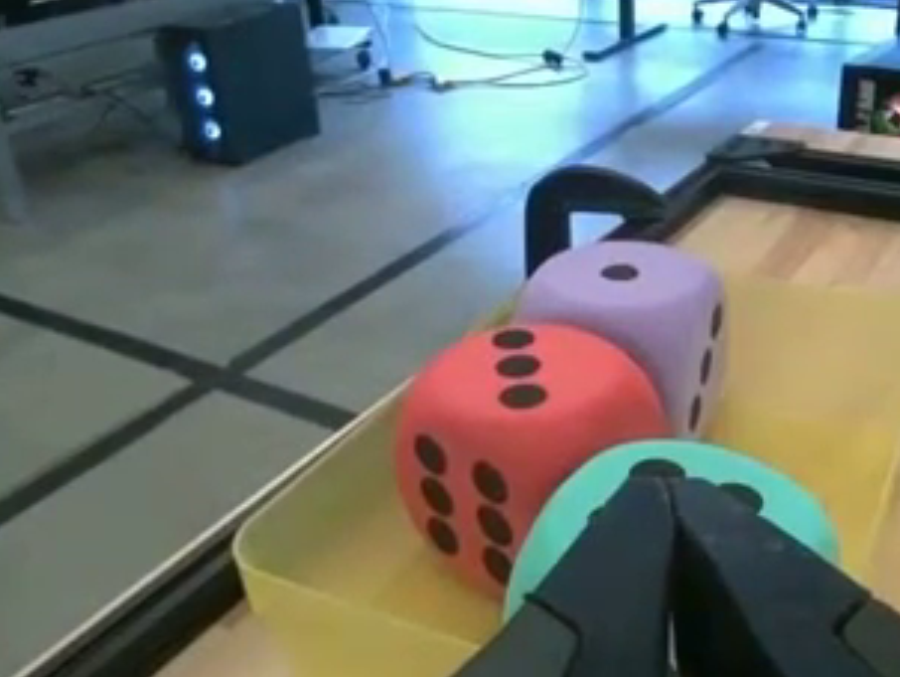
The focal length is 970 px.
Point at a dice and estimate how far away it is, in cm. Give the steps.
Pixel: (630, 290)
Edges: (560, 253), (721, 371)
Apparent span = √((721 - 560)² + (371 - 253)²) = 200 px
True span ≈ 9.0 cm
Depth = focal length · true span / apparent span = 970 · 9.0 / 200 = 43.6 cm
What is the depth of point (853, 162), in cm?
73.8
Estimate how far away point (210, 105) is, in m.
3.47
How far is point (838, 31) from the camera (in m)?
4.61
